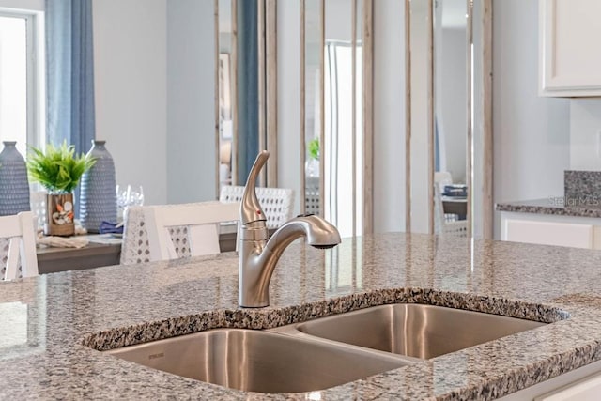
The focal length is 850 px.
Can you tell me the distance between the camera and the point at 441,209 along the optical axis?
15.2ft

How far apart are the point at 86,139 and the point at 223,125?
3.27 feet

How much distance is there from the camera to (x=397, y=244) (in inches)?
95.3

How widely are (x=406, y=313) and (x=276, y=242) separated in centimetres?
36

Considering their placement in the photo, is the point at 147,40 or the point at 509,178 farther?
the point at 147,40

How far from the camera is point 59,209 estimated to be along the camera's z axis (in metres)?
3.62

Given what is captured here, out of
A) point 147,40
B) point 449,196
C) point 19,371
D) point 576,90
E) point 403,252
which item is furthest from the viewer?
point 147,40

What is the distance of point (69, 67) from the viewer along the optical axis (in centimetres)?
591

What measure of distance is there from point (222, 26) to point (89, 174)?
2.36 m

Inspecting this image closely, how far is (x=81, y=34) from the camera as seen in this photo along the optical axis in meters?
5.96

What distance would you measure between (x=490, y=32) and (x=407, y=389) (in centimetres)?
367

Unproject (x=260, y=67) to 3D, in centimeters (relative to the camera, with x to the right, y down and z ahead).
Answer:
(-27, -89, 563)

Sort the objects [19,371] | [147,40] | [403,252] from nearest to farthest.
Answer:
[19,371]
[403,252]
[147,40]

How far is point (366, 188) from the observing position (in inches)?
198

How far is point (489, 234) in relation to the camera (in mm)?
4457

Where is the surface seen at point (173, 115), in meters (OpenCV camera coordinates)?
(-0.98, -0.66, 6.50)

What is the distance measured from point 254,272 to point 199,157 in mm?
4709

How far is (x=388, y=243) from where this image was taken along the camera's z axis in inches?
96.2

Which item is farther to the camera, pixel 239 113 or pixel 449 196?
pixel 239 113

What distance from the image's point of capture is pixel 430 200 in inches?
185

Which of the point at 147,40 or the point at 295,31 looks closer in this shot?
the point at 295,31

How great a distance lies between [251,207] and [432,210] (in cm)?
321

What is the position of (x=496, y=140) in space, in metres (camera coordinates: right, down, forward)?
(1.04, -0.32, 4.50)
